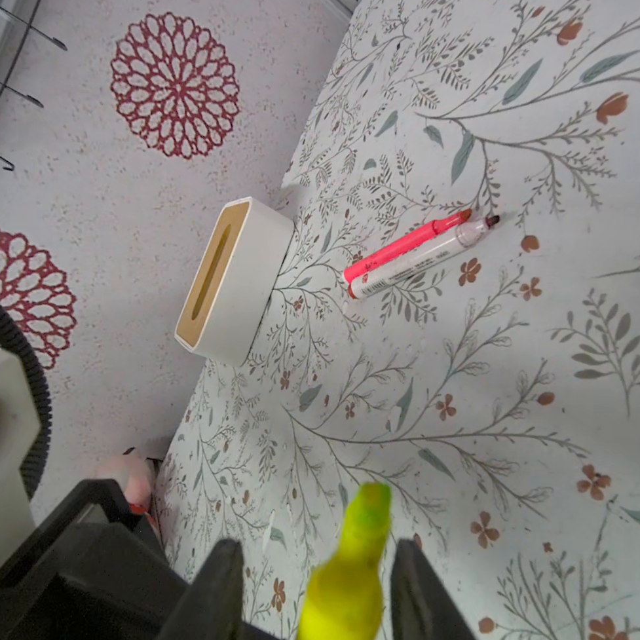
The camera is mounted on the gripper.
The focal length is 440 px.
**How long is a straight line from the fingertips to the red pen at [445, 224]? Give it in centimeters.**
23.6

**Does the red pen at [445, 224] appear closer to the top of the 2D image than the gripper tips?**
yes

